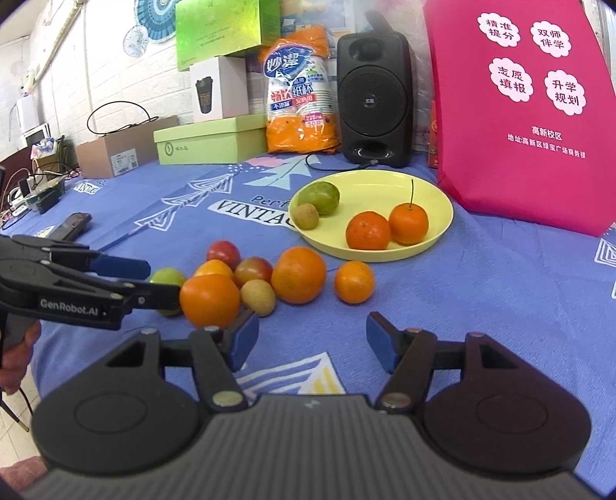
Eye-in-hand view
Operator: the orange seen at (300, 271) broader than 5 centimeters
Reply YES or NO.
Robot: NO
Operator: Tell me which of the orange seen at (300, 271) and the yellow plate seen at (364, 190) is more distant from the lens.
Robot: the yellow plate
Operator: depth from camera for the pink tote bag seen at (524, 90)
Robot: about 25.9 centimeters
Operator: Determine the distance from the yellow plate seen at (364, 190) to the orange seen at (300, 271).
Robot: about 21.0 centimeters
